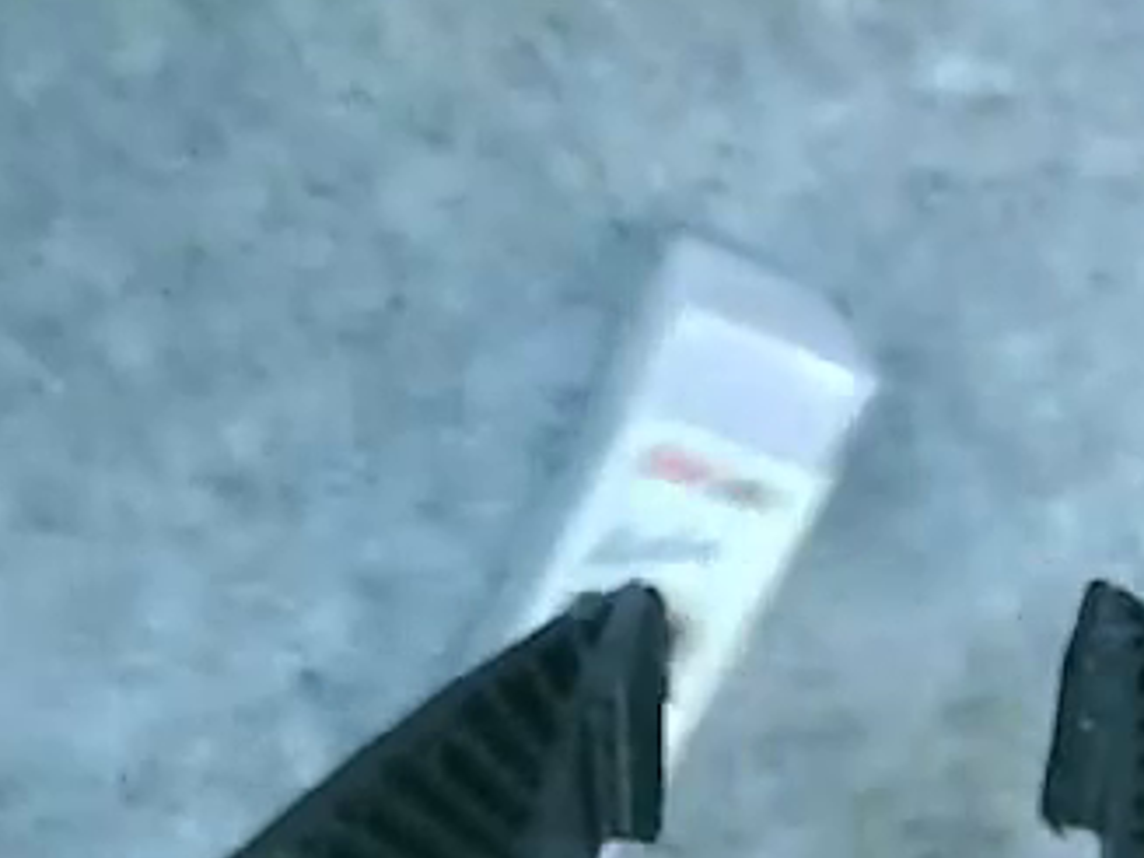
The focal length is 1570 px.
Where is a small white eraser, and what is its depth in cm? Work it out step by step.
Pixel: (736, 390)
Edges: (580, 449), (796, 549)
Apparent span = √((796 - 580)² + (549 - 449)²) = 238 px
Physical span ≈ 1.9 cm
Distance = focal length · physical span / apparent span = 1570 · 1.9 / 238 = 12.5 cm
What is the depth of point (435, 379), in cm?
12.8
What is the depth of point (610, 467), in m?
0.124
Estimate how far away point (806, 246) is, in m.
0.123
